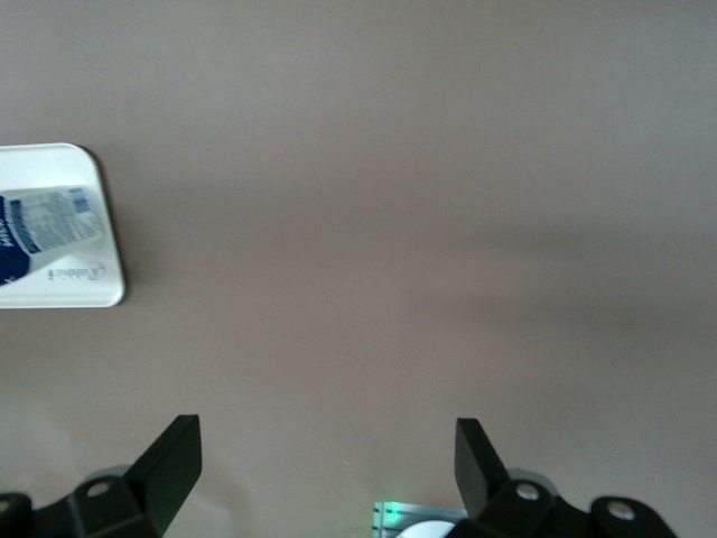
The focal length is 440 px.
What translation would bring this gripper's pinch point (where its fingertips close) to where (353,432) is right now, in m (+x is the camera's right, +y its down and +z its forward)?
(-0.001, 0.181, 0.483)

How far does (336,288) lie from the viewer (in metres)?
0.573

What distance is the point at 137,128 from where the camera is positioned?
1.732 ft

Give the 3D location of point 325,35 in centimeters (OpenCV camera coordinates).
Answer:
(-4.0, -26.0, 47.6)

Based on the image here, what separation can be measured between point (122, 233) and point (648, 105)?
65.5 centimetres

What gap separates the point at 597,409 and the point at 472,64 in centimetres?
48.4

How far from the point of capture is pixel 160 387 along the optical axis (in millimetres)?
651

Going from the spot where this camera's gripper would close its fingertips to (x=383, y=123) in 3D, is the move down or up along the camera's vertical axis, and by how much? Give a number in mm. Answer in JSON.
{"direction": "up", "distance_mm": 230}

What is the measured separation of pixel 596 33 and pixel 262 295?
1.619ft

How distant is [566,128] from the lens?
1.591ft

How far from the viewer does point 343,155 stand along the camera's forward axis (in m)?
0.517

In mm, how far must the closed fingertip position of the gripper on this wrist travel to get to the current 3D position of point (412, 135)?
408

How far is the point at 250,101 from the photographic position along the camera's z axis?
1.660 ft

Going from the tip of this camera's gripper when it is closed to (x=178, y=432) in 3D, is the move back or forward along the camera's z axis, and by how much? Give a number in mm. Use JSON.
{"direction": "back", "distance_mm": 29}

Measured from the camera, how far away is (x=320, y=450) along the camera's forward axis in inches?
26.10

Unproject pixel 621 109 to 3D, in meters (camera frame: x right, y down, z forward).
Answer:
(0.287, -0.178, 0.474)

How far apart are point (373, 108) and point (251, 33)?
15.9 cm

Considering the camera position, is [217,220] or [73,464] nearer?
[217,220]

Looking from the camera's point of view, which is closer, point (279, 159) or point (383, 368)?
point (279, 159)

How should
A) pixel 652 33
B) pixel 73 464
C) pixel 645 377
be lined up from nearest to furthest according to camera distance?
pixel 652 33 → pixel 645 377 → pixel 73 464

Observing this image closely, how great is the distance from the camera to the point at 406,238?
54.3cm

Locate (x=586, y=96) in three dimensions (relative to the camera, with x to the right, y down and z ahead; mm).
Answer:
(248, -191, 473)

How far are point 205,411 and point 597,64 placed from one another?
68.7 cm

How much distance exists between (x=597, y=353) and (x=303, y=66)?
1.694 feet

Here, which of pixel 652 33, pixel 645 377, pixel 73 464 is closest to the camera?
pixel 652 33

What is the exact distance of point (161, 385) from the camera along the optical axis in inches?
25.58
